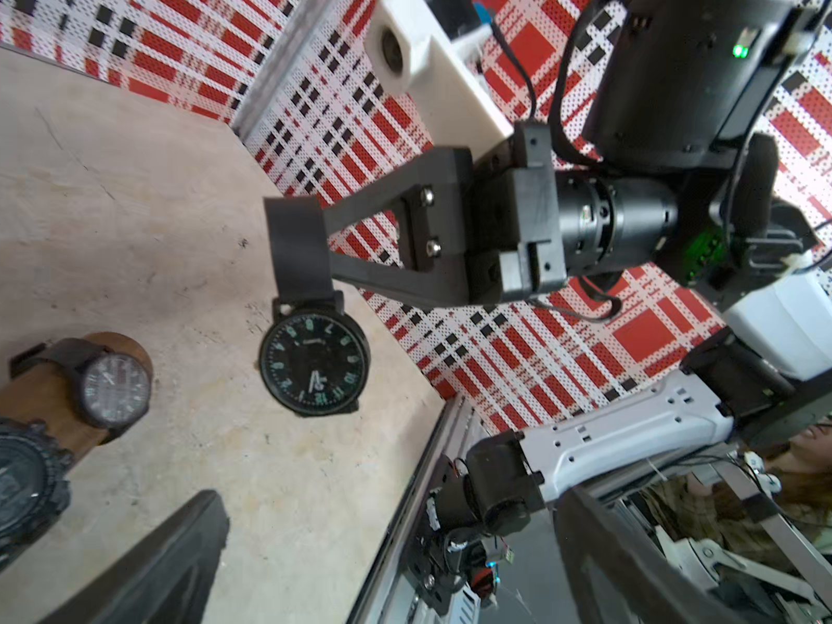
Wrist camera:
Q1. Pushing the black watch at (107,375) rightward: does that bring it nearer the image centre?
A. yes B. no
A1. A

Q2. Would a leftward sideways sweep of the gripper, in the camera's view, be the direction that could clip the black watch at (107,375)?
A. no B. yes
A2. B

